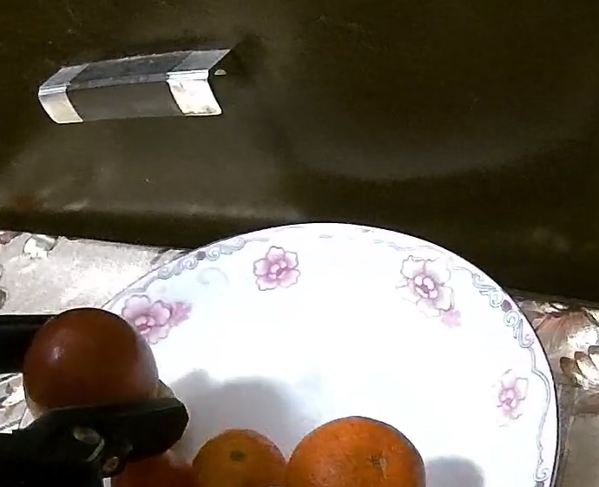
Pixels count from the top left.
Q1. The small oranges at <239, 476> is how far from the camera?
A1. Along the camera's viewing axis, the small oranges at <239, 476> is 179 mm out.

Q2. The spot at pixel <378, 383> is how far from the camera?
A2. Along the camera's viewing axis, the spot at pixel <378, 383> is 218 mm out.

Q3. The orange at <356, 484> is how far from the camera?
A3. Along the camera's viewing axis, the orange at <356, 484> is 123 mm out.

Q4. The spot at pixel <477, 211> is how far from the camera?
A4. Along the camera's viewing axis, the spot at pixel <477, 211> is 239 mm out.

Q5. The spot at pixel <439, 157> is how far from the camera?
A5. Along the camera's viewing axis, the spot at pixel <439, 157> is 231 mm out.

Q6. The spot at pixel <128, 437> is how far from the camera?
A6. Along the camera's viewing axis, the spot at pixel <128, 437> is 164 mm out.

